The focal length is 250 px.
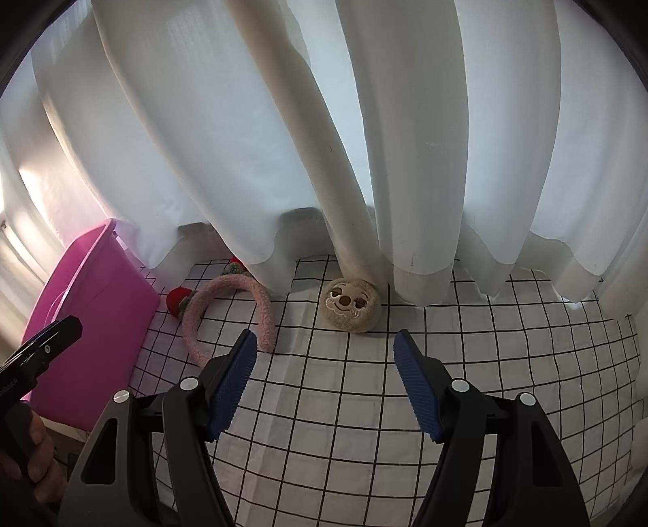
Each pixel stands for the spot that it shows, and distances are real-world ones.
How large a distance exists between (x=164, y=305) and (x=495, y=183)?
0.538m

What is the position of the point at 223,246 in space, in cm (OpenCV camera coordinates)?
(-18.2, -5.3, 41.2)

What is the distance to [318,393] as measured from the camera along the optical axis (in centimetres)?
26.0

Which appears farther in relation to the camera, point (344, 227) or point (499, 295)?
point (499, 295)

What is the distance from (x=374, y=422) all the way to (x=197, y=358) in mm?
235

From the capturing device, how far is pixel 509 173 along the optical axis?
0.563 ft

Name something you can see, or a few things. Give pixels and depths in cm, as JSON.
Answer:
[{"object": "white curtain", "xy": [324, 122], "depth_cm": 15.1}]

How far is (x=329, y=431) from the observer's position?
0.754 feet

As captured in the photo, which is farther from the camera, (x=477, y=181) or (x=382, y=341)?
(x=382, y=341)

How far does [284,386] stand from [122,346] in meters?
0.289

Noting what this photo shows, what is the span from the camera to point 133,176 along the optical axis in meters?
0.278

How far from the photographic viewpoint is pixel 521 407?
55 millimetres

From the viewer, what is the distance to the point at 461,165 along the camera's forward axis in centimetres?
16.7

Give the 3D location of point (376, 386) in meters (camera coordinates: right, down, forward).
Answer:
(0.056, 0.121, 0.252)

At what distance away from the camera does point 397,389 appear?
0.245 meters

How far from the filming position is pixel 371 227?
23.9cm

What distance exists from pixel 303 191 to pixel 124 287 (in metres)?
0.329

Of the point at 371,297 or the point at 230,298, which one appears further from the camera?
the point at 230,298
